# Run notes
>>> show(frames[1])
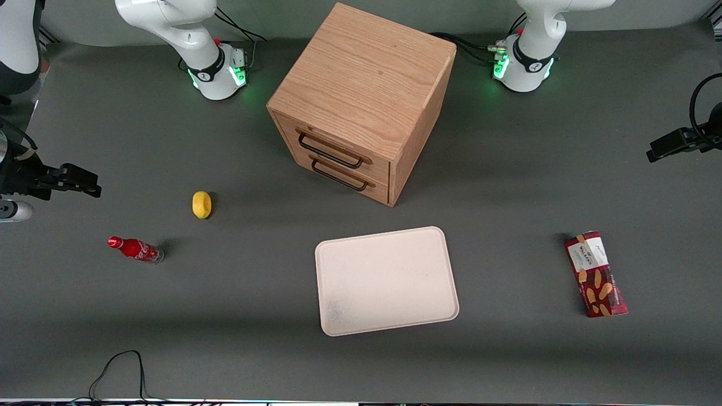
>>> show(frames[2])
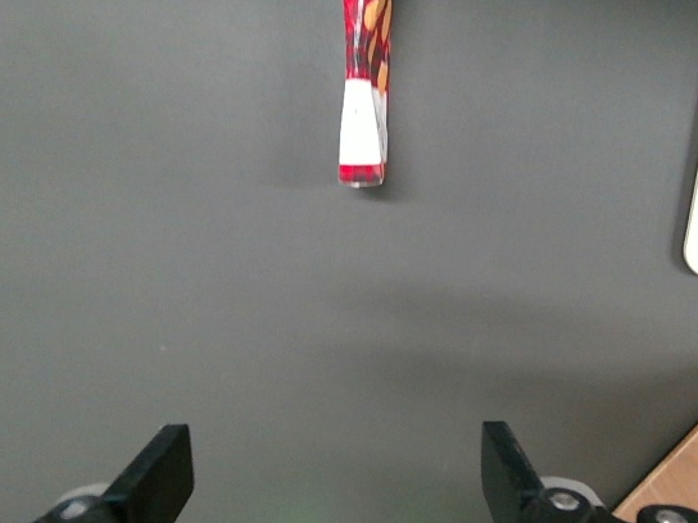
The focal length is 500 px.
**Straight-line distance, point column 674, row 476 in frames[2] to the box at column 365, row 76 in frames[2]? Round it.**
58 cm

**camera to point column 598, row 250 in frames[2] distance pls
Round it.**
56 cm

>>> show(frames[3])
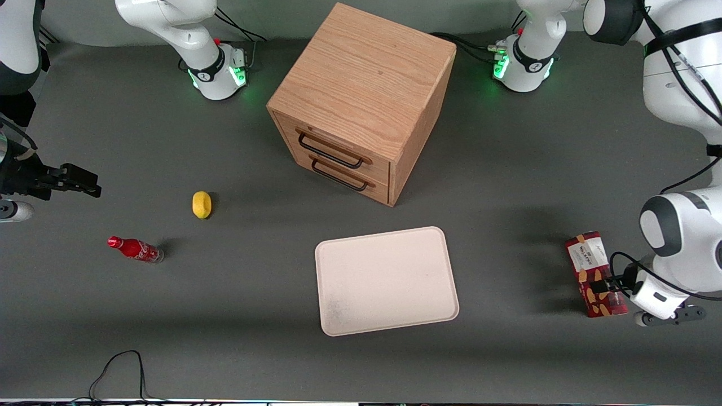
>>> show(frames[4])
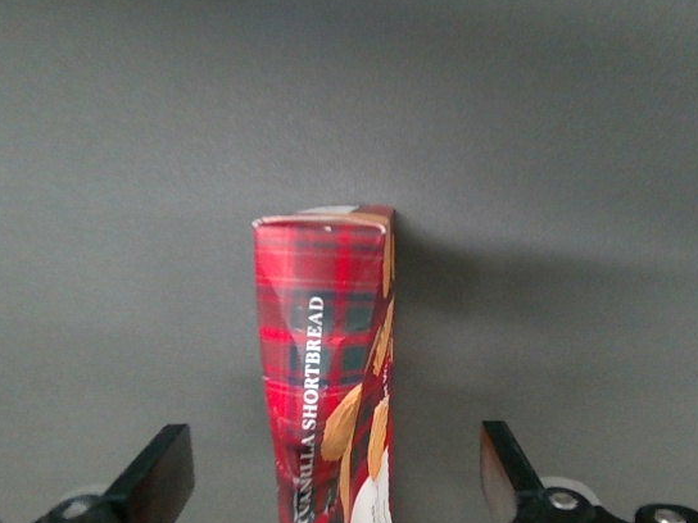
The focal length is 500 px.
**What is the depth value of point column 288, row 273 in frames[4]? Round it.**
14 cm

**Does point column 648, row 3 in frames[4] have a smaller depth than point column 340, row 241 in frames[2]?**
yes

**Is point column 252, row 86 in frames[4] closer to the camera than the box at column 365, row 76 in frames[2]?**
yes

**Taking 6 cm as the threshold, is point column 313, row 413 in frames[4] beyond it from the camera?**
yes

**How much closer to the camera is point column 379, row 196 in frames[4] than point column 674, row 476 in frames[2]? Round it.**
33 cm

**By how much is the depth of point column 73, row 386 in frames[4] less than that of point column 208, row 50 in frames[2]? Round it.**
28 cm

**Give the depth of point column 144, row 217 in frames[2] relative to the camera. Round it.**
59 cm

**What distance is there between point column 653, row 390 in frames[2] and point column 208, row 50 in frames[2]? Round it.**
65 cm

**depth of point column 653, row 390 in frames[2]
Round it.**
59 cm

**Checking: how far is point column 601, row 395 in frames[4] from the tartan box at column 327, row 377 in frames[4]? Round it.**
17 cm

